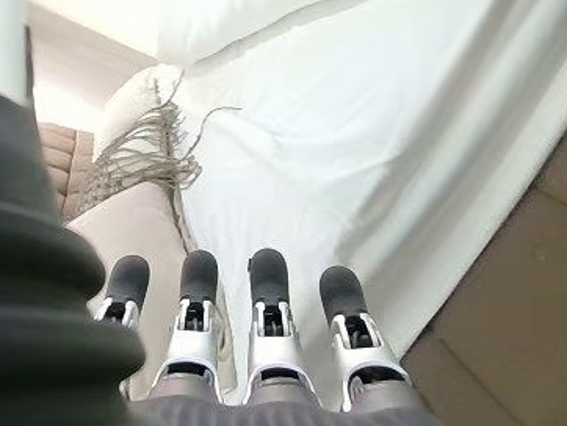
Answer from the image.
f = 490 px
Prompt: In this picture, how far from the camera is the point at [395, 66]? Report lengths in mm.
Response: 595

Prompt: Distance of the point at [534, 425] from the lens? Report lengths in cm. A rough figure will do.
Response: 54

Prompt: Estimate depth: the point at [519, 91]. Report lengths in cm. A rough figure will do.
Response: 55

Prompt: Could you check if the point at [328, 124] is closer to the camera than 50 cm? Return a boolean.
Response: False

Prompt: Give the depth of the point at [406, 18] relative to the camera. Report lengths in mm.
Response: 608

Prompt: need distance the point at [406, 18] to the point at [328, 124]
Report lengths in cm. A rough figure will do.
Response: 15

